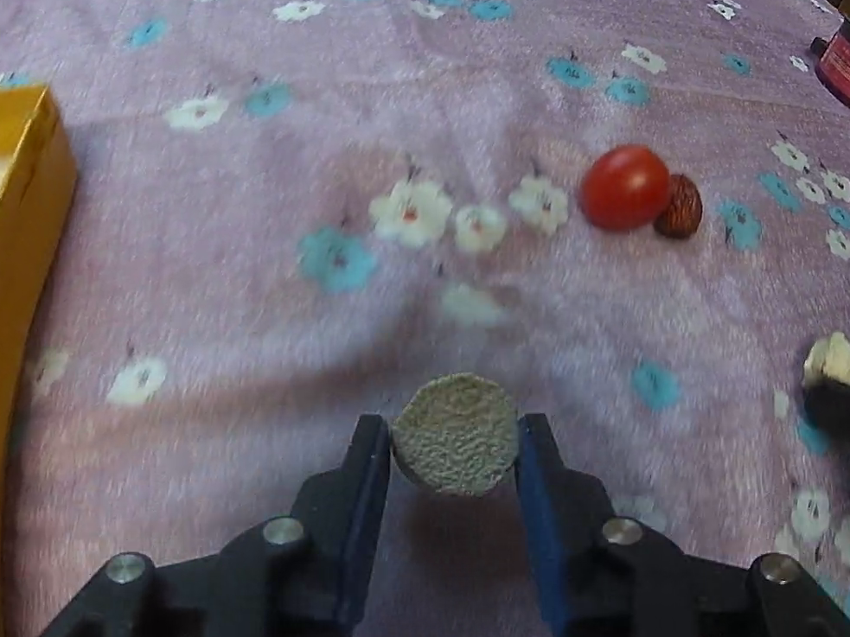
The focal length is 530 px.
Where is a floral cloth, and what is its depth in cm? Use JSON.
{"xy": [339, 96], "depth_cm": 20.4}
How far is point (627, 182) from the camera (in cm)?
16.9
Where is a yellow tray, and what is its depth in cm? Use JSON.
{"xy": [13, 127], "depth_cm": 14.8}
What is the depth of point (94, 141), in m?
0.180
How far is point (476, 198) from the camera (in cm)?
18.2
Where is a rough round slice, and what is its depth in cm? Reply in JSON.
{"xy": [455, 436], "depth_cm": 11.3}
